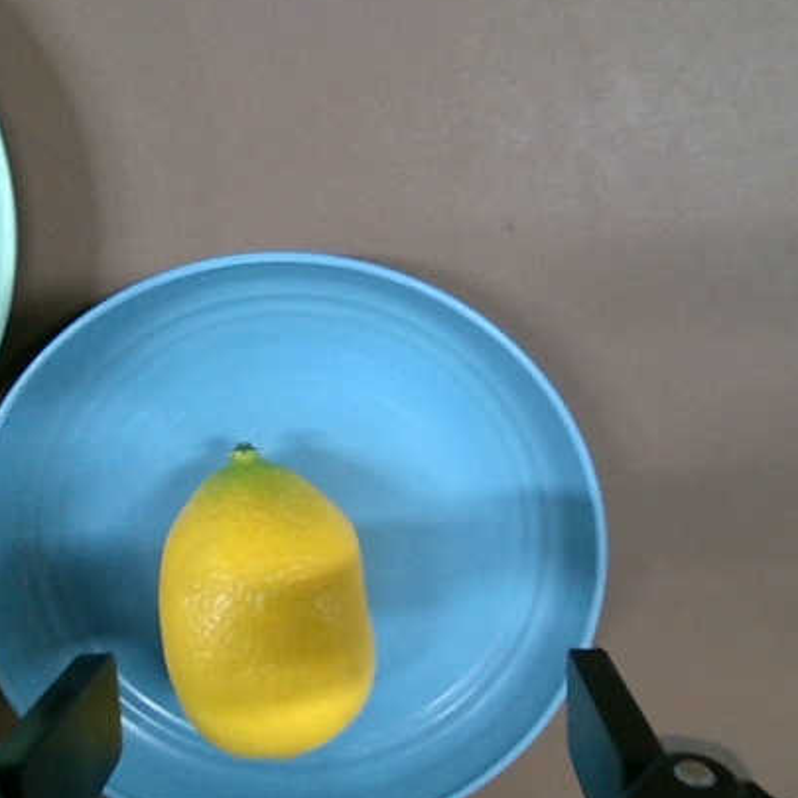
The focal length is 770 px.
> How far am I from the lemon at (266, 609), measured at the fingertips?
3.9 cm
